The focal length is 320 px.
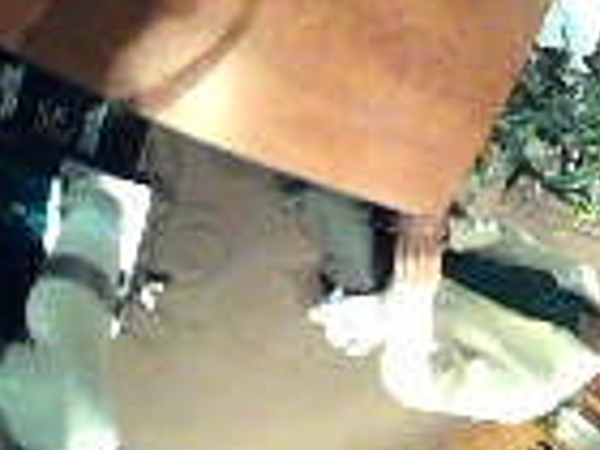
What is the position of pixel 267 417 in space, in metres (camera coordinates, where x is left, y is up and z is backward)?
(0.278, -1.294, -2.129)

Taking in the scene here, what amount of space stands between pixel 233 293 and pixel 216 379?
2.046ft

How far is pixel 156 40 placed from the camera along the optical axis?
314mm

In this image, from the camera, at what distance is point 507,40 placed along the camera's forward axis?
407mm

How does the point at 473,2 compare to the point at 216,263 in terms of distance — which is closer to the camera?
the point at 473,2

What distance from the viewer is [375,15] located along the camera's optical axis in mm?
347

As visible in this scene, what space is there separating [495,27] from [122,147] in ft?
2.750

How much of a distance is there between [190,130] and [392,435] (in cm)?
361.4

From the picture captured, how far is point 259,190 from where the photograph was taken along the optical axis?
131.2 centimetres

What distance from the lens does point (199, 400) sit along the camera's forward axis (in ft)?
6.050

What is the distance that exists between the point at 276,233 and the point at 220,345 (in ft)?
2.242

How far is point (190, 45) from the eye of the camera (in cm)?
32.5

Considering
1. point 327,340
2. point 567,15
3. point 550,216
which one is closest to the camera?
point 567,15

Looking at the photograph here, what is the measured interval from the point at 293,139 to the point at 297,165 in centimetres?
3.7

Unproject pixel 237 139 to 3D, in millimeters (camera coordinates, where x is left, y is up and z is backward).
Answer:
(79, 101, -396)

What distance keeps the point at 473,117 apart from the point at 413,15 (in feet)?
0.718

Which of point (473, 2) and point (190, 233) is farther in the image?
point (190, 233)

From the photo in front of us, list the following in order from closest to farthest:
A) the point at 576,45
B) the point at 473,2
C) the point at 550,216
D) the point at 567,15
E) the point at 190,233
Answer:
the point at 473,2 < the point at 567,15 < the point at 576,45 < the point at 190,233 < the point at 550,216

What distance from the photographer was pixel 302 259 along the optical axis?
5.048 feet

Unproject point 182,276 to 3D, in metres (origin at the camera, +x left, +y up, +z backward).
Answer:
(0.497, -0.225, -1.404)

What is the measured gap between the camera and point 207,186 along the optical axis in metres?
1.243

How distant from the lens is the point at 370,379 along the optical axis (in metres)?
2.269

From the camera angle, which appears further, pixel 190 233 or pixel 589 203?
pixel 190 233
